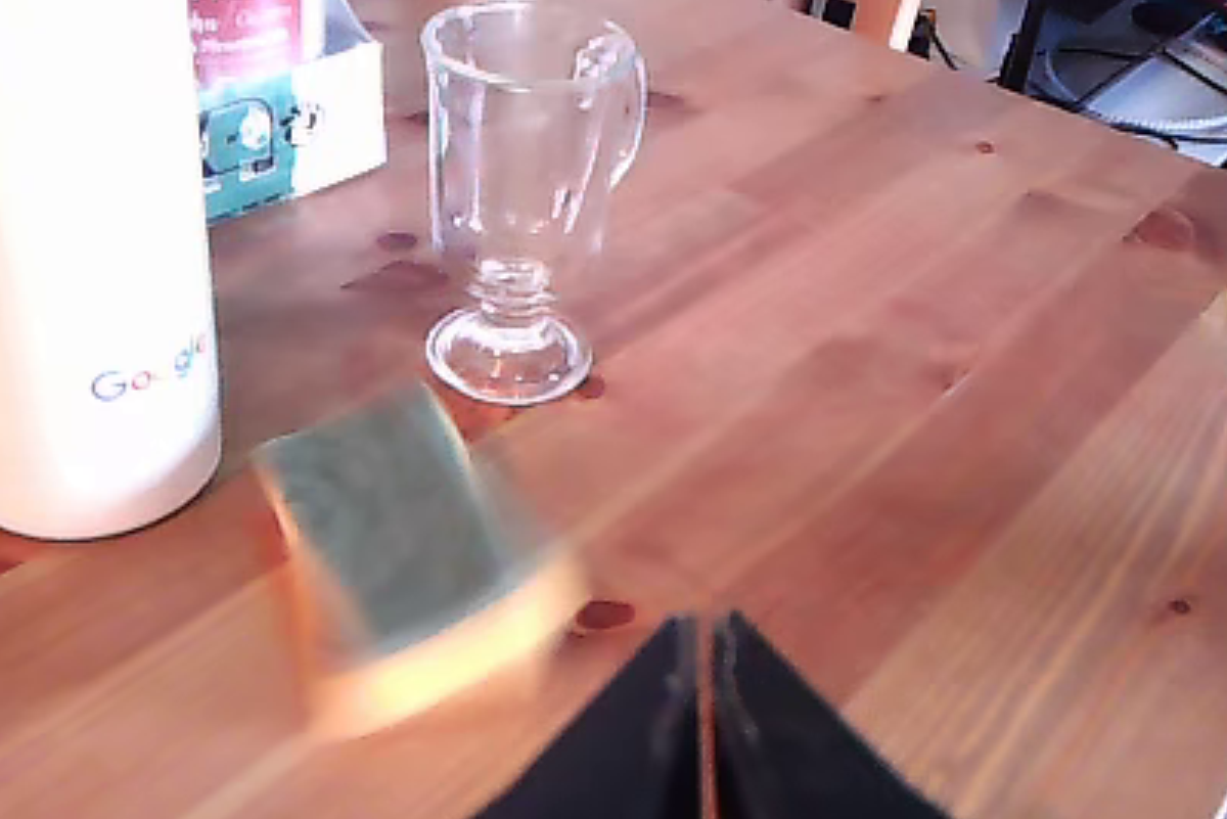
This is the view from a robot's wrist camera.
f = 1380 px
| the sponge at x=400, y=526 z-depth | 364mm |
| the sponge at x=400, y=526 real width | 73mm |
